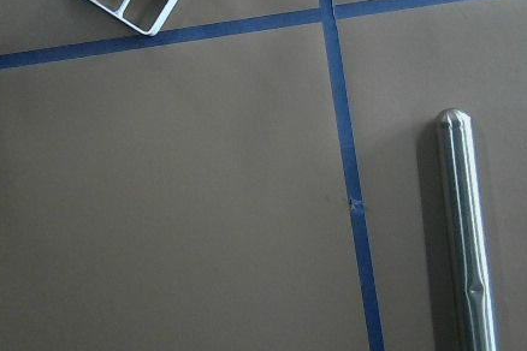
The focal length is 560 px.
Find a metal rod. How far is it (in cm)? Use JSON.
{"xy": [454, 124], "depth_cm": 36.7}
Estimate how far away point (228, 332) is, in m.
0.39
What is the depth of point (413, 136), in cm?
38.5
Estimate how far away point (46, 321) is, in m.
0.39
